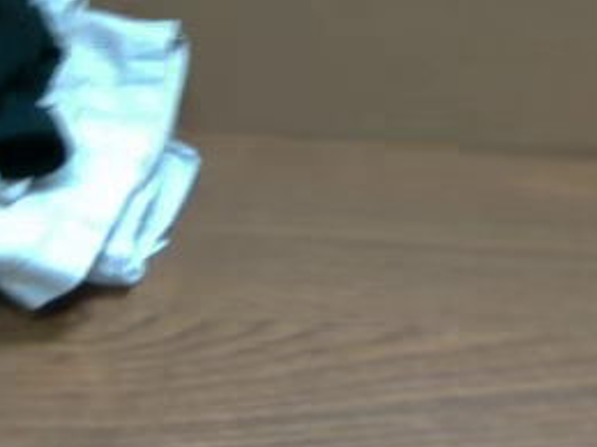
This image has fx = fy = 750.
Is the spot at (109, 441) nearer the camera than the spot at (240, 319), or is it the reverse?
=> the spot at (109, 441)
Is the spot at (155, 233) nearer the camera than the spot at (376, 381), or is it the reverse?
=> the spot at (376, 381)
Is the spot at (58, 231) nearer the camera than the spot at (568, 263), or is it the reverse?
=> the spot at (58, 231)
What's the length of the vector from the spot at (568, 263) to the spot at (58, 231)? A rough figure will do.
=> about 0.32 m
Tell me how far into the scene the spot at (353, 362) sits, measured from the camera. A rough figure will do.
=> about 0.39 m
Calculate the distance from the spot at (109, 441) to the spot at (155, 233). A rough figure will do.
=> about 0.16 m
